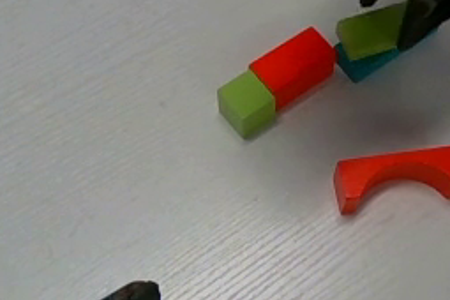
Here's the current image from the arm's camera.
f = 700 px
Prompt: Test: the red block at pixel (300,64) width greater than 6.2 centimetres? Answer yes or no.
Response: No.

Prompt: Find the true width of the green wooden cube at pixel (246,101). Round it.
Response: It's about 3 centimetres across.

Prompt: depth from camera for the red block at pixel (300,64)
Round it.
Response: 42 centimetres from the camera.

